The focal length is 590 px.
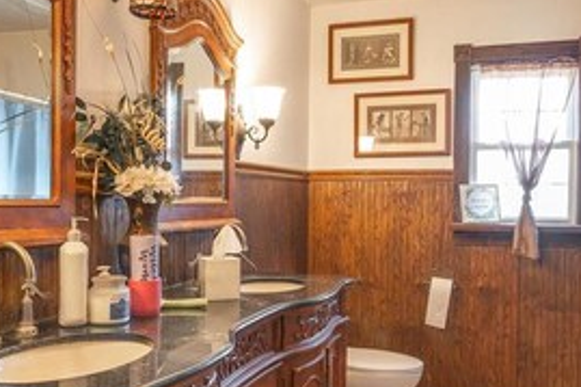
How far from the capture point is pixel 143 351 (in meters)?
1.40

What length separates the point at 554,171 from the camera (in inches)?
128

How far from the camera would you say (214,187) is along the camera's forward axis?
2524mm

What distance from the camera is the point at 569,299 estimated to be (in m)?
3.13

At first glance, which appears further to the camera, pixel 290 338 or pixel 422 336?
pixel 422 336

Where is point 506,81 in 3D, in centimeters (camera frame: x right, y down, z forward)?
(124, -63, 335)

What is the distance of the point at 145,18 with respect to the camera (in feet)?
6.45

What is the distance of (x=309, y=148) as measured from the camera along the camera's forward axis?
12.1 ft

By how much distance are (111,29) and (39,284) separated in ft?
2.74

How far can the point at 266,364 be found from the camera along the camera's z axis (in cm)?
180

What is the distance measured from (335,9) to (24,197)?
256 centimetres

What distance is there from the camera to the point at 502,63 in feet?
10.9

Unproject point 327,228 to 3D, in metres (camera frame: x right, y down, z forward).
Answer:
(0.23, 0.22, 3.62)

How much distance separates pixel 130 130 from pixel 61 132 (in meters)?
0.21

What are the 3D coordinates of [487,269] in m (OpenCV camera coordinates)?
(1.12, 0.43, 3.29)

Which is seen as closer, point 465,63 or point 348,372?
point 348,372

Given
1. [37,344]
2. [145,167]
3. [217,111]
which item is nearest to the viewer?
[37,344]

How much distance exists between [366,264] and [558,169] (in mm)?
1213

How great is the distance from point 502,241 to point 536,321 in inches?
18.7

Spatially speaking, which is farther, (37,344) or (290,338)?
(290,338)

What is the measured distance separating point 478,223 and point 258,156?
131 centimetres

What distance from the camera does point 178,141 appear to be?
90.1 inches

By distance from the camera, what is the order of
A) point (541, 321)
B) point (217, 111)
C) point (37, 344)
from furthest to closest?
point (541, 321), point (217, 111), point (37, 344)
